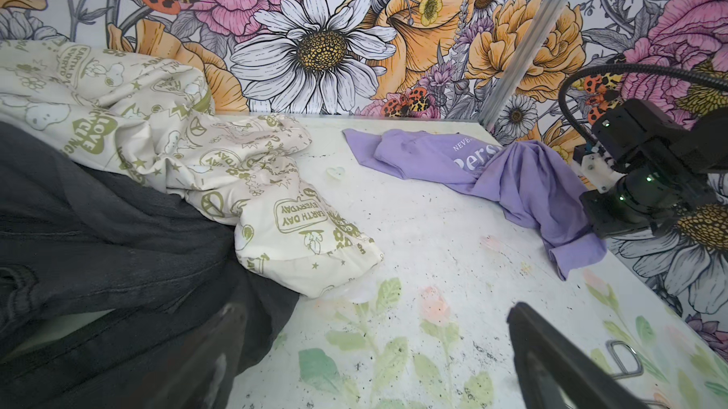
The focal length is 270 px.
The approach depth from the fingertips to the black garment at [92, 216] is about 142mm.
The left-right offset of the black garment at [92, 216] with respect to the end effector is 255mm to the left.
